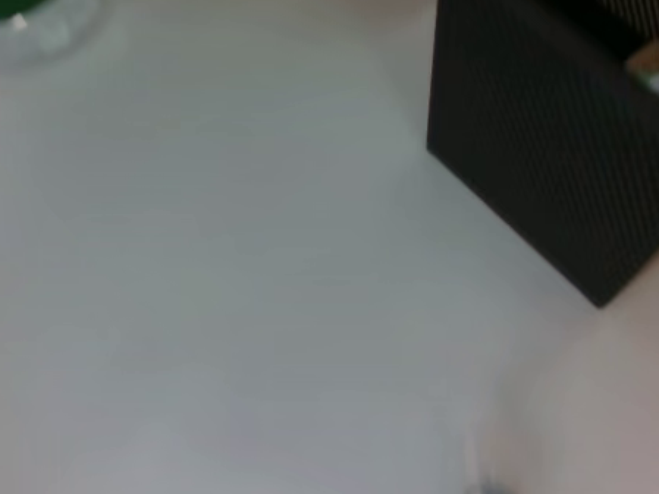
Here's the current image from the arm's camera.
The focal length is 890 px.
1. What distance is the surface at [649, 296] from the camera at?
A. 10.0 inches
B. 7.1 inches
A
2. Where along the depth axis is the surface at [534, 276], counting from the camera?
A. 37.4 inches
B. 10.2 inches
C. 19.5 inches
D. 5.3 inches
B
3. Between the surface at [184, 12] and the surface at [534, 276], what's the distance?
A. 5.6 inches
B. 19.4 inches
C. 10.4 inches
D. 3.0 inches
A
4. How far from the camera would you say the surface at [6, 125] is?
A. 4.5 inches
B. 7.1 inches
C. 11.2 inches
C
5. distance from camera to the surface at [370, 98]?
A. 23.7 inches
B. 11.0 inches
B
